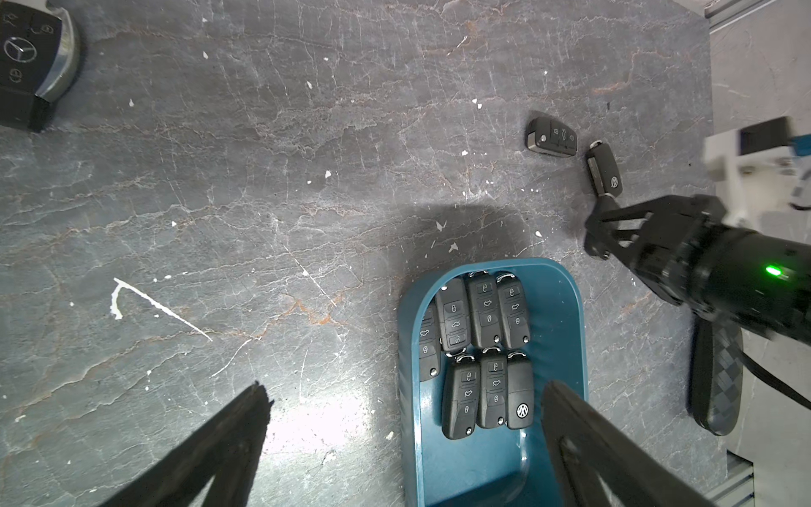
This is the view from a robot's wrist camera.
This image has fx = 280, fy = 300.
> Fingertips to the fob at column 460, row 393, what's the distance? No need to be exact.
18 centimeters
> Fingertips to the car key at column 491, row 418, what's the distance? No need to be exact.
22 centimeters
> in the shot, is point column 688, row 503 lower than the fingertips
yes
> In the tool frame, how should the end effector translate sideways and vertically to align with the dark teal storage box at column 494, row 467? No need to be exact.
right by 9 centimeters, then down by 23 centimeters
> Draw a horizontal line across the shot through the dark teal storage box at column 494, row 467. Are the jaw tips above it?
yes
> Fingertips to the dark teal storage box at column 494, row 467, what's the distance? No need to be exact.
27 centimeters
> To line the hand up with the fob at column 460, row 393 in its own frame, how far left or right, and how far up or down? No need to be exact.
right by 5 centimeters, then down by 14 centimeters
